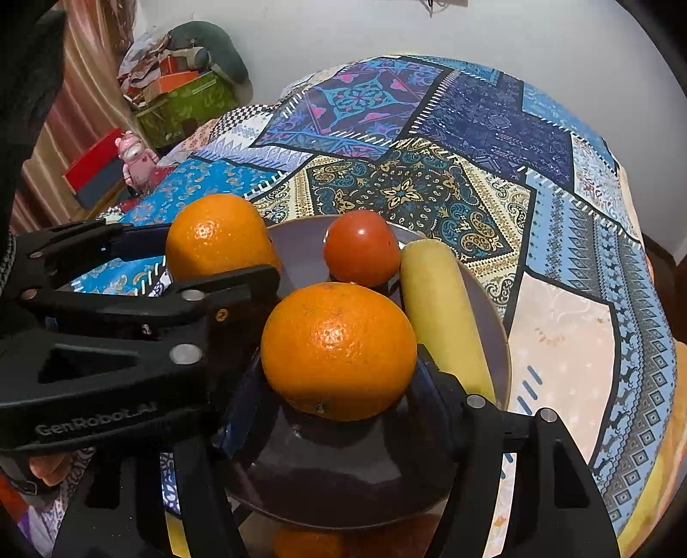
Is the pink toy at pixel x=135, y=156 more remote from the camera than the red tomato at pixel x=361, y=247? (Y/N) Y
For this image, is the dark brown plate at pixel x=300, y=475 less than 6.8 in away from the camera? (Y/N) Y
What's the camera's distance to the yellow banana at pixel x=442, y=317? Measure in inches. Roughly 4.7 in
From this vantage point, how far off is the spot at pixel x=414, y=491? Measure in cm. Roughly 8.8 cm
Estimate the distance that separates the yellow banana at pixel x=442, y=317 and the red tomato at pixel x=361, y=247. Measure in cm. Roughly 5.6 cm
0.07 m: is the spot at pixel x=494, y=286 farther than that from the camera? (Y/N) Y
